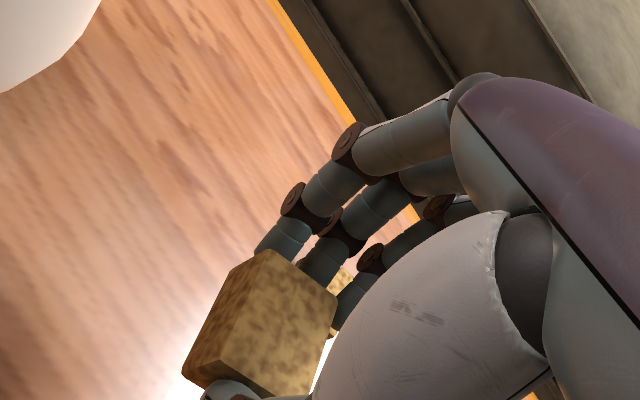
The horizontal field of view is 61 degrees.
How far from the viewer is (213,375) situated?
16.8 centimetres

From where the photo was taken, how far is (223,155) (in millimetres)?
353

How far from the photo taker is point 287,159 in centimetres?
38.7

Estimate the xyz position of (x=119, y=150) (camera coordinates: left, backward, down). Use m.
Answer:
(0.113, -0.309, -0.028)

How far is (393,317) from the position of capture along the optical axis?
0.089 meters

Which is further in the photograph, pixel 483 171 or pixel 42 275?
pixel 42 275

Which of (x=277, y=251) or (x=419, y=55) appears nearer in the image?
(x=277, y=251)

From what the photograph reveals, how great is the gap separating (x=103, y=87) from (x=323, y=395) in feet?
0.887

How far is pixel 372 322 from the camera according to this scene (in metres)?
0.092

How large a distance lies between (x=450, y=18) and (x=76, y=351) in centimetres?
56.6

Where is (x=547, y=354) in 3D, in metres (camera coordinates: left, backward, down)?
(-0.031, -0.075, 0.021)

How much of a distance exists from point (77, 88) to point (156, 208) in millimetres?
81

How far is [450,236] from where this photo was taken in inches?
3.48

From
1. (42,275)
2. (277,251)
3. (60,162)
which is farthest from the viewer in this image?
(60,162)

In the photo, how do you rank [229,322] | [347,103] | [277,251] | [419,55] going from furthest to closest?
[347,103] → [419,55] → [277,251] → [229,322]

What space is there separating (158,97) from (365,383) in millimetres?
286

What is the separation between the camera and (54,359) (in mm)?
248

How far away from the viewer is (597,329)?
0.066 metres

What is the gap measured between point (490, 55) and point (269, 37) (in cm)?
32.9

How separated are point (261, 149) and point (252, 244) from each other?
0.072 meters

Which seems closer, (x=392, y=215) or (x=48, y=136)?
(x=392, y=215)

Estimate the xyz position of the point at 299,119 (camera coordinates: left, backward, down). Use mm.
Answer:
(15, -411, -61)

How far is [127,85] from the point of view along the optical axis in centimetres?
32.9
